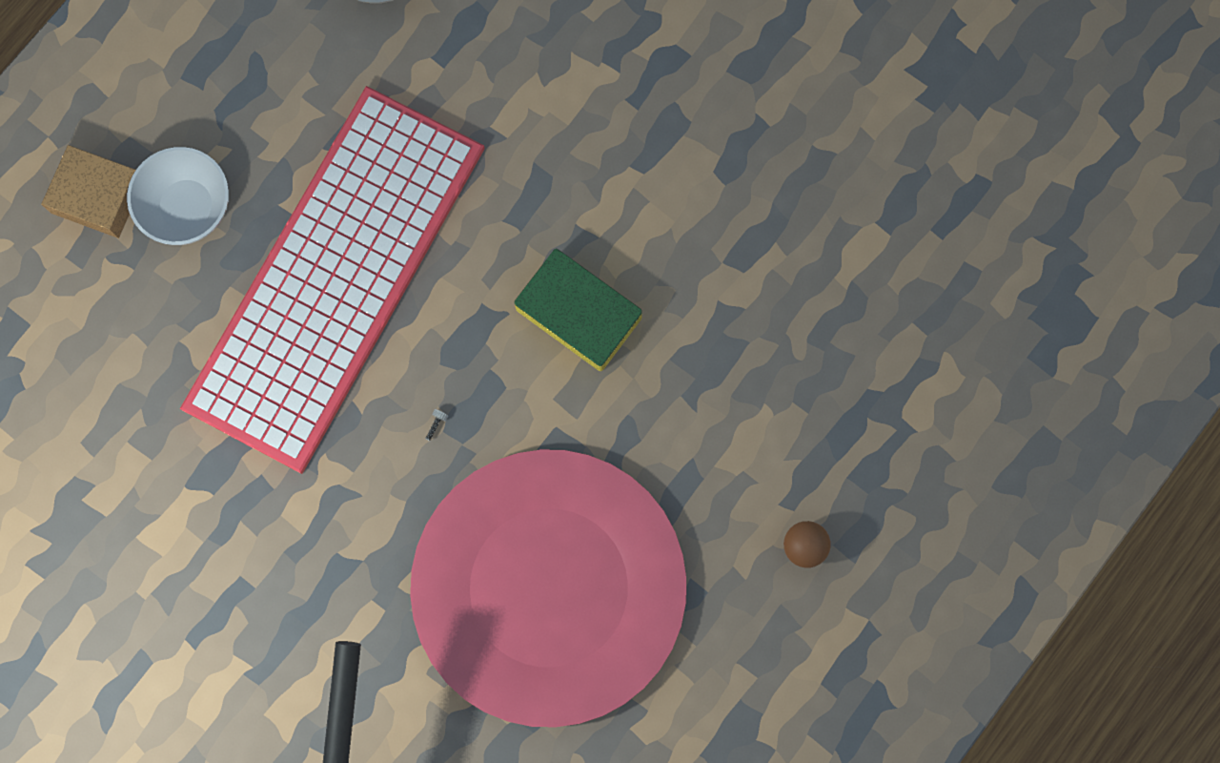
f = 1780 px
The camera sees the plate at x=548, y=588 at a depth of 1.6 meters.
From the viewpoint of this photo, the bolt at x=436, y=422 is 1.7 meters away.
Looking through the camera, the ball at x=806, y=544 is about 1.6 meters away.
